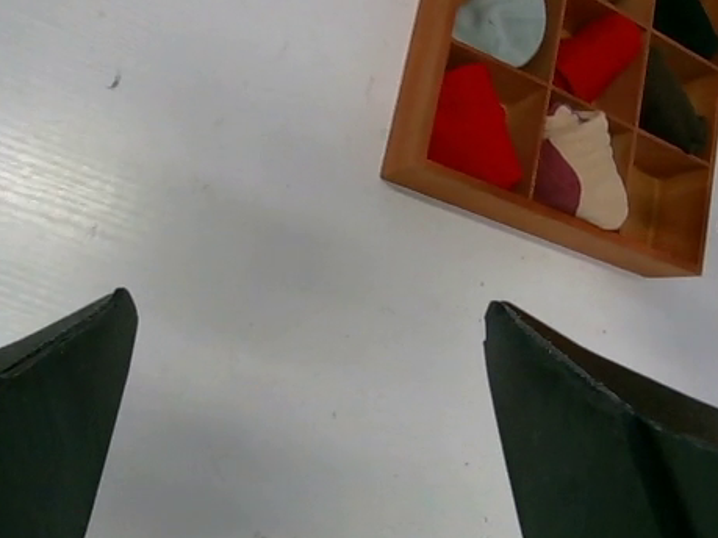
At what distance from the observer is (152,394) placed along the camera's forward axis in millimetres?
348

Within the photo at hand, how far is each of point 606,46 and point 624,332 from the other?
0.737ft

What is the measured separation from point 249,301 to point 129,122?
127 millimetres

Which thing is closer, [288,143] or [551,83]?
[288,143]

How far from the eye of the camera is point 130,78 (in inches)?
13.69

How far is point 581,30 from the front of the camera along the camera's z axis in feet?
1.51

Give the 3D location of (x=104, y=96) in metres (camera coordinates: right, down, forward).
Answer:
(-0.147, -0.099, 0.341)

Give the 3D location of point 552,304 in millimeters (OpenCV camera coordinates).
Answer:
(147, 26, 473)

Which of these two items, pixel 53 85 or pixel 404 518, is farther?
pixel 404 518

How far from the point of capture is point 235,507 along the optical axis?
1.200 ft

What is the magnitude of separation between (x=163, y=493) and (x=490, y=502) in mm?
227

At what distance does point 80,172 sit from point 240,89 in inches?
4.27

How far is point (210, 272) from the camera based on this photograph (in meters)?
0.36

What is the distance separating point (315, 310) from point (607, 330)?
9.83 inches

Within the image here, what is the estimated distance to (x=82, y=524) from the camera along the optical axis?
4.72 inches

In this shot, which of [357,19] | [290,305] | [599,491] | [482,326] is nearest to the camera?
[599,491]

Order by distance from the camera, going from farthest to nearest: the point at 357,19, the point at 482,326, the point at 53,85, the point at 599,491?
1. the point at 482,326
2. the point at 357,19
3. the point at 53,85
4. the point at 599,491

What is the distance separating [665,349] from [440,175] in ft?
0.92

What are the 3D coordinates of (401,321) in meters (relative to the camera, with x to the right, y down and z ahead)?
(0.028, 0.035, 0.417)

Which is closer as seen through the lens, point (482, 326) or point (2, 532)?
point (2, 532)

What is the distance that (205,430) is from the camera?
0.36 meters

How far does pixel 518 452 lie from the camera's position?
0.12 metres

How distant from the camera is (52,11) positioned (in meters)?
0.33
